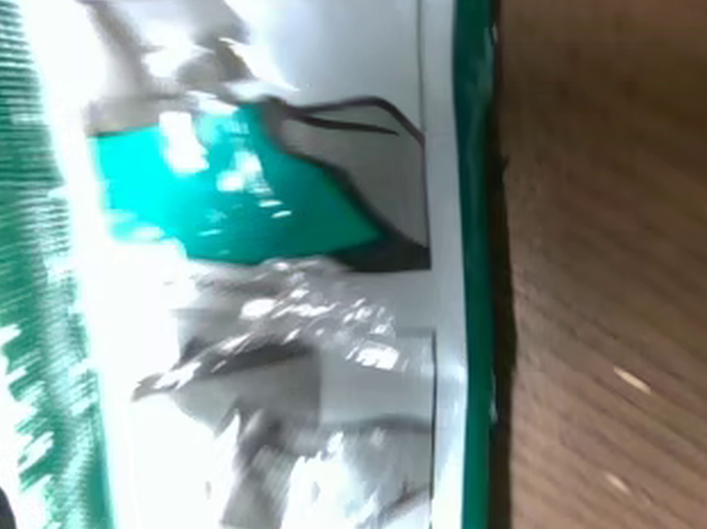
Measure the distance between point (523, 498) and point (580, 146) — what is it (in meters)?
0.059

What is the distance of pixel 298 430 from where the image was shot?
0.119m

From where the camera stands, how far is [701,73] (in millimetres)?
100

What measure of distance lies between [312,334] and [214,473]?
32 millimetres

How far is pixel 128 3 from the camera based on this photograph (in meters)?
0.107

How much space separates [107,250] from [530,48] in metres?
0.072

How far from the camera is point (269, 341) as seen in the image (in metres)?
0.118

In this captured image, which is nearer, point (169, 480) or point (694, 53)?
point (694, 53)

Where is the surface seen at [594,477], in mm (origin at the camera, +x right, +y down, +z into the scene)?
(39, 35, 119)

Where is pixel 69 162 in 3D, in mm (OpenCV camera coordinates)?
(-45, -16, 116)

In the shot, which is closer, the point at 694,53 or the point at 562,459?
the point at 694,53

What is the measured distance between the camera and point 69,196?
118 mm

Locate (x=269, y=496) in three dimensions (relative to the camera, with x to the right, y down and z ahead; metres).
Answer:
(-0.014, 0.039, 0.124)

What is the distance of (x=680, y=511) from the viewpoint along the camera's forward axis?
0.117m

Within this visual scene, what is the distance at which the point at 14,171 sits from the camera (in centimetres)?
12.0

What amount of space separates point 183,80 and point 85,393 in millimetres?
58

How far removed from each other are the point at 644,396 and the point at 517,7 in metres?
0.061

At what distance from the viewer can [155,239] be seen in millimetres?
116

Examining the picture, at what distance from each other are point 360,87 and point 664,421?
0.069 metres

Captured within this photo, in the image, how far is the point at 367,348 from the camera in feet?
0.370
